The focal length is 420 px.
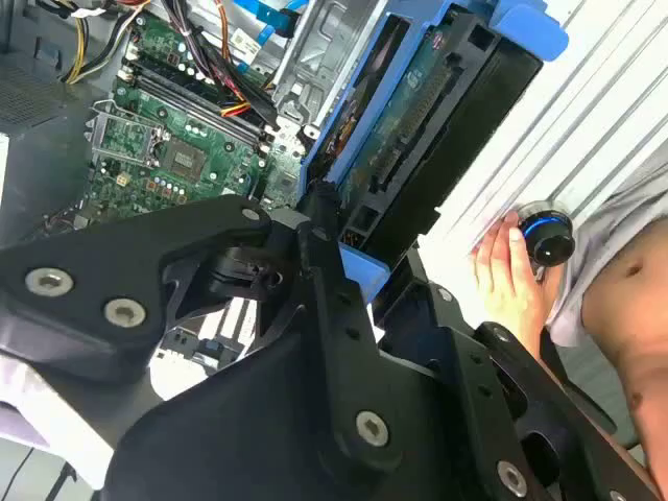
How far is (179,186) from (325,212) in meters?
0.382

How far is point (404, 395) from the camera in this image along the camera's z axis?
0.262 ft

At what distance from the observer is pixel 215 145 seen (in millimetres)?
443

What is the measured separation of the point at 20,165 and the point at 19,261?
1.124 feet

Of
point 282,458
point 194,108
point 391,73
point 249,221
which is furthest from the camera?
point 194,108

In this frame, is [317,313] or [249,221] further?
[249,221]

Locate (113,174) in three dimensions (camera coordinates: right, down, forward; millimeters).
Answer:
(-245, -83, 461)

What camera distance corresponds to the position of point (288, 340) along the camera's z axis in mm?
83

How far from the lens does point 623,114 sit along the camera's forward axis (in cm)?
43.3

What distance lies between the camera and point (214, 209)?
101mm

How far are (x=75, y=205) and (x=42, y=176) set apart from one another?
0.108 metres

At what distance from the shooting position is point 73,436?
61mm

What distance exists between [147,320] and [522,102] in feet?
1.509

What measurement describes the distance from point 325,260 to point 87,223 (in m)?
0.455

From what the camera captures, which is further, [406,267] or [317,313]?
[406,267]

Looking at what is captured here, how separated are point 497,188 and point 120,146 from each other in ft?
1.393

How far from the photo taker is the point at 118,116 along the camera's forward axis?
418 mm

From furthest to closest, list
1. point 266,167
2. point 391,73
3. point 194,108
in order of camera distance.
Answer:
point 266,167 → point 194,108 → point 391,73

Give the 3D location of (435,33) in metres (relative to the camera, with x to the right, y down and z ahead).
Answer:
(0.028, -0.057, 0.109)

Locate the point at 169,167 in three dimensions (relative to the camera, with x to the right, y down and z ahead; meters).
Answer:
(-0.179, -0.089, 0.454)

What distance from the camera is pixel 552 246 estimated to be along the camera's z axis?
17.80 inches

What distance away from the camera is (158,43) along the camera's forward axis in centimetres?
39.1

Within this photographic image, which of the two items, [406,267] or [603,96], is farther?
[603,96]
